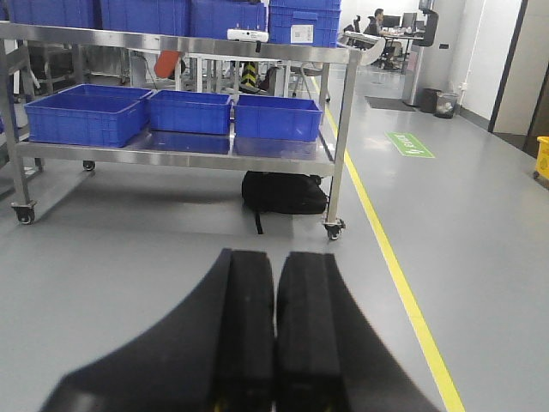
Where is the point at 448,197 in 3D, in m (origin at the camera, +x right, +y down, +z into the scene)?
(1.091, 0.068, 2.585)

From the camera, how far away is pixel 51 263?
5.438ft

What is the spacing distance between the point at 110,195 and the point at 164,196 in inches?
10.96

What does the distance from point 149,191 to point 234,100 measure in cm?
70.3

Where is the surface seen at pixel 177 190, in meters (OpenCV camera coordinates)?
(-0.510, 0.024, 2.370)

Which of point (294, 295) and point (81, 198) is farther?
point (81, 198)

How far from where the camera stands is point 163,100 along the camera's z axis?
82.22 inches

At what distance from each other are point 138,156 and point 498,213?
78.36 inches

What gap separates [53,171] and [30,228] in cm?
70.2

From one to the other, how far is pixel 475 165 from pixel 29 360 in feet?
10.126

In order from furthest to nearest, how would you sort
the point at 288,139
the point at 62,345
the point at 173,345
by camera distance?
the point at 288,139
the point at 62,345
the point at 173,345

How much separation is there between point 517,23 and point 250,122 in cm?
318.0

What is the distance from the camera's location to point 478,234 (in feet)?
7.139

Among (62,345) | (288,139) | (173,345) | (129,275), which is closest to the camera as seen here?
(173,345)

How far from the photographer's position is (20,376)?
1167 millimetres

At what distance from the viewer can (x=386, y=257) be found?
1896mm

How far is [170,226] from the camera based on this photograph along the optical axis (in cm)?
199.4

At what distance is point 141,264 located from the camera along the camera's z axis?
1.693 m

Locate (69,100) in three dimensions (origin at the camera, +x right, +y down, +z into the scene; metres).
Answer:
(-0.962, -0.417, 2.062)

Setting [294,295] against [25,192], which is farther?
[25,192]

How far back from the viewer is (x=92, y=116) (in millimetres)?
1780

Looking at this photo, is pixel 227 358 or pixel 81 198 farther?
pixel 81 198

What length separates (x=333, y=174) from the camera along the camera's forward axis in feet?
6.058
